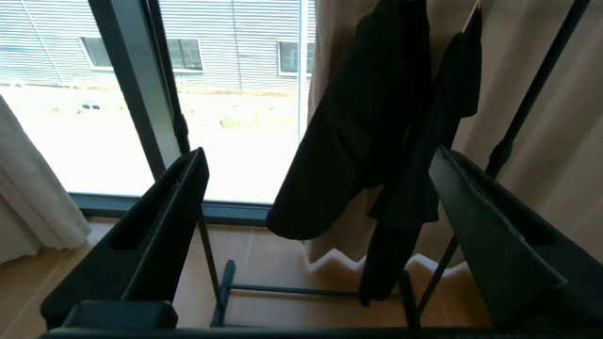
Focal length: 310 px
deeper object, the point at <248, 243> vs the point at <423, 194> - the point at <248, 243>
the point at <33, 293> z-depth - 1.28 m
the point at <339, 250> vs the point at <529, 178> farther - the point at <339, 250>
the point at <334, 234> z distance from camera - 1.26 m
real distance the point at <248, 243> to the point at <423, 194> - 1.13 m
depth to the point at <309, 298> - 1.28 m
